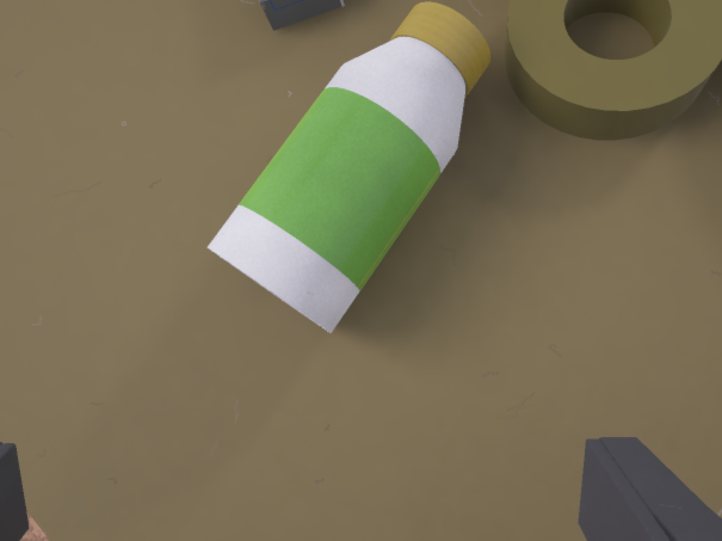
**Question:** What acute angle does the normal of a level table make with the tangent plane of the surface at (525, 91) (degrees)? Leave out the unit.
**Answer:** 0

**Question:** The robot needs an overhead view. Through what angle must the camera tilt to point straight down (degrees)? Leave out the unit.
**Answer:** 18

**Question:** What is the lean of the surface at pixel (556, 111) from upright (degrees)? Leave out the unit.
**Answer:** 0

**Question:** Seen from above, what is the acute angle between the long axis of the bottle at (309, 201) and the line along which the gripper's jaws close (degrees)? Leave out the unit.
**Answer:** 55

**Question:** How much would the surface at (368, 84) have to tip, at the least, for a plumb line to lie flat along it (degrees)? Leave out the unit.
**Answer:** 82

